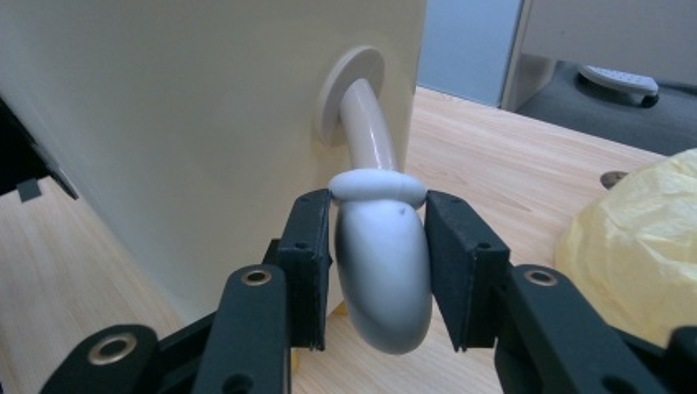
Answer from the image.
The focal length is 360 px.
* **the surface at (385, 171) z distance from camera:** 101 mm.
* **the surface at (636, 163) to the surface at (191, 46) dist:** 480 mm.
* **camera-to-surface at (502, 22) distance:** 1373 mm.
* **straight-line distance the surface at (173, 48) to the surface at (502, 22):** 1561 mm.
